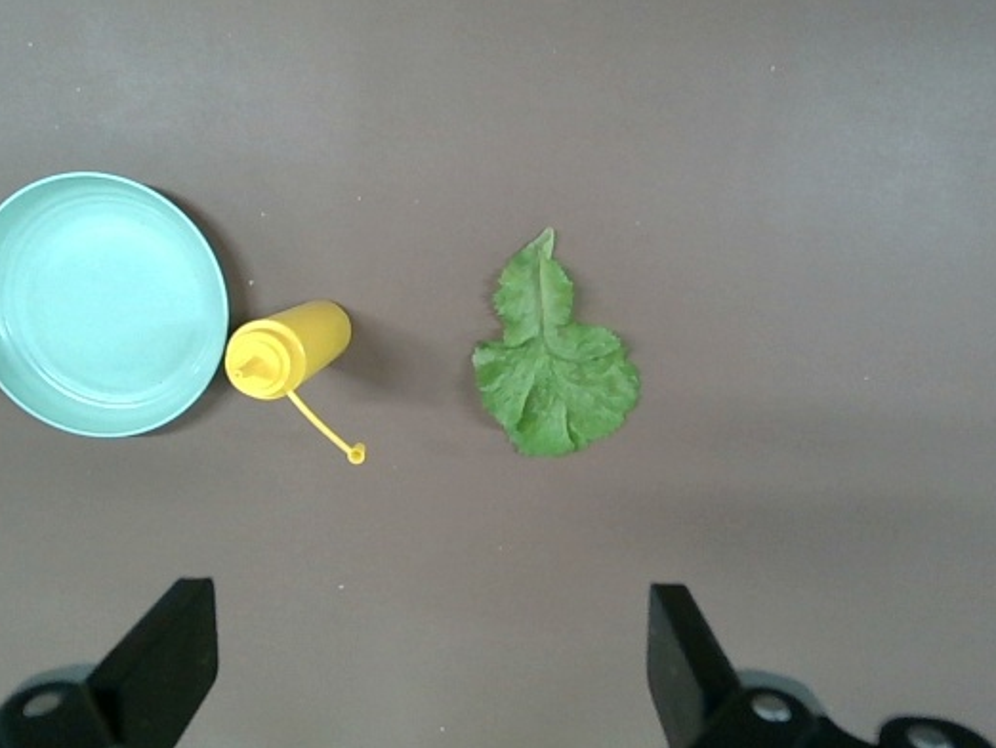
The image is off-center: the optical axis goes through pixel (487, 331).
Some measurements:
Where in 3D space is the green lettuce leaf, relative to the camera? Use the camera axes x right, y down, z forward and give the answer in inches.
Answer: (2.0, 1.5, 22.1)
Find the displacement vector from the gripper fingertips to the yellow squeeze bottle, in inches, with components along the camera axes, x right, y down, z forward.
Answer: (-4.2, -2.0, 10.1)
